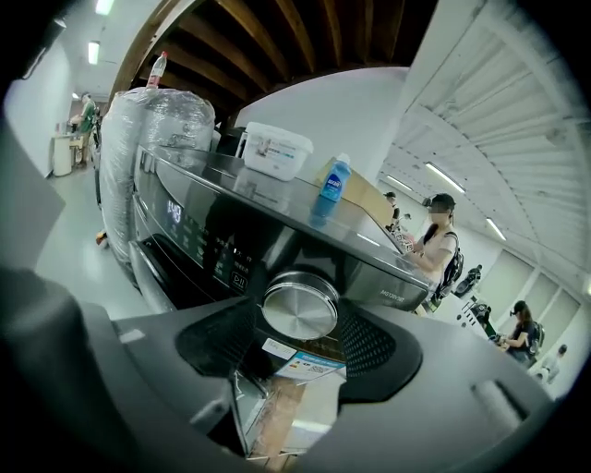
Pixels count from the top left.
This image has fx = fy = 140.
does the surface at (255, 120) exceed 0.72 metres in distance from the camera Yes
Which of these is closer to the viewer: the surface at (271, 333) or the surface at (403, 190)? Should be the surface at (271, 333).
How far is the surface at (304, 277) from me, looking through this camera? 0.10 metres or so.
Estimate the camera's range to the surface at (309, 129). Its depth is about 1.28 metres.
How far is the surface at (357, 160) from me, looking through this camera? 1.29 metres or so.
